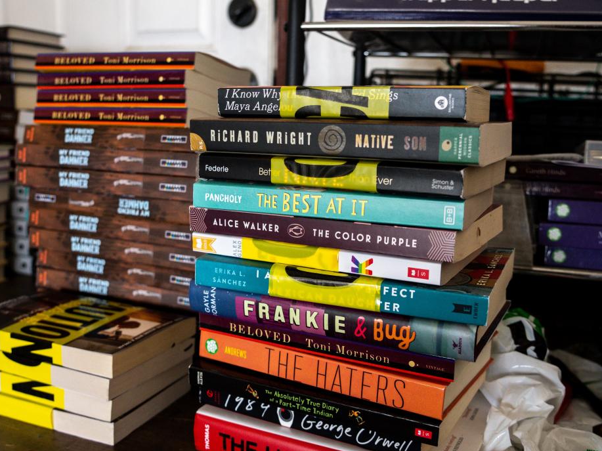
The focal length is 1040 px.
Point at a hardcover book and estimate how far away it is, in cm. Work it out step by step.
Location: (359, 138)
Opposite edges: (193, 135), (511, 142)
Apparent size = √((511 - 193)² + (142 - 135)²) = 318 px
True size ≈ 21.4 cm
Distance from the camera = focal length × true size / apparent size = 1040 × 21.4 / 318 = 70.0 cm
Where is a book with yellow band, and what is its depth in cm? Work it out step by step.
Location: (368, 289)
Opposite edges: (194, 277), (505, 294)
Apparent size = √((505 - 194)² + (294 - 277)²) = 311 px
True size ≈ 21.6 cm
Distance from the camera = focal length × true size / apparent size = 1040 × 21.6 / 311 = 72.2 cm
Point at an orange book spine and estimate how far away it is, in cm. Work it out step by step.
Location: (327, 373)
Opposite edges: (201, 341), (442, 402)
Apparent size = √((442 - 201)² + (402 - 341)²) = 249 px
True size ≈ 17.4 cm
Distance from the camera = focal length × true size / apparent size = 1040 × 17.4 / 249 = 72.7 cm
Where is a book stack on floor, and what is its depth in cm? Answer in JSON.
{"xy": [348, 285], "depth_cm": 71.4}
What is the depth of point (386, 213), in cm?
69.5
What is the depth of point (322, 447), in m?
0.731
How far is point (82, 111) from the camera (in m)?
0.959
